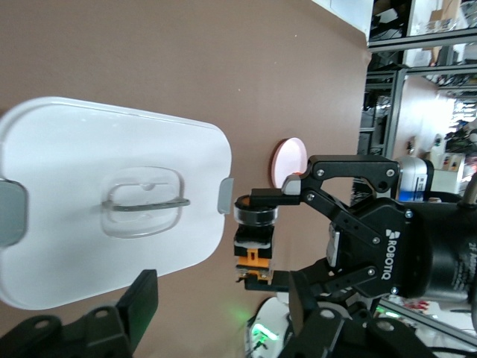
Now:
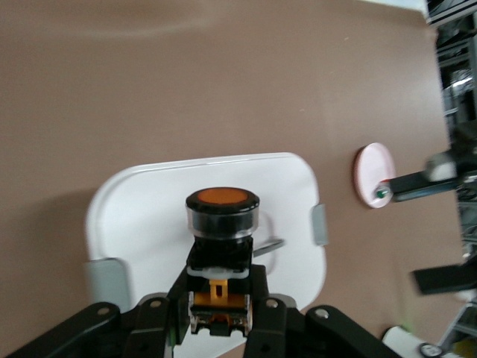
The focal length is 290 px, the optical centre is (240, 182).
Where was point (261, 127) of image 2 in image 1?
[196, 95]
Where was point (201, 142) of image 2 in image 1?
[133, 93]
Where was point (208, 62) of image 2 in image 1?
[157, 13]
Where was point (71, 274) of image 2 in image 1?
out of view
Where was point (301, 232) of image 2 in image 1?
[208, 198]
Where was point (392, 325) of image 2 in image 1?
[272, 295]
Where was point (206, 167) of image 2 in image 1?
[129, 117]
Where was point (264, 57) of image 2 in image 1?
[216, 27]
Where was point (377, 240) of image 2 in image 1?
[277, 222]
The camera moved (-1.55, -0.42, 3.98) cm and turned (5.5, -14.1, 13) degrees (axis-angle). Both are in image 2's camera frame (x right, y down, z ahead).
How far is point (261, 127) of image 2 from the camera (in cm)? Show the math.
In image 1: (196, 95)
Lens distortion: small
Corrected for the turn = (196, 95) rotated by (-5.5, 14.1, -13) degrees = (253, 129)
Parallax in x = 253 − 261 = -8 px, too small to triangulate
Depth ≈ 59.4 cm
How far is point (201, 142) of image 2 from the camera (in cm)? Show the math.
In image 1: (133, 93)
Lens distortion: small
Corrected for the turn = (133, 93) rotated by (-5.5, 14.1, -13) degrees = (197, 143)
Parallax in x = 197 − 201 = -4 px, too small to triangulate
Depth ≈ 51.2 cm
